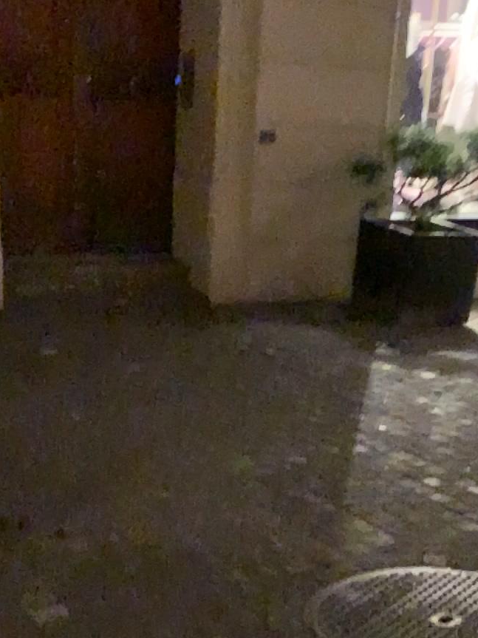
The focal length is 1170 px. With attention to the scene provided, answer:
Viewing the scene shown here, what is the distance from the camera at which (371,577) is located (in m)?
3.10

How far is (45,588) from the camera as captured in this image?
3.01 metres

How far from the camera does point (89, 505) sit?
3662 mm

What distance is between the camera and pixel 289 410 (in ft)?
16.0
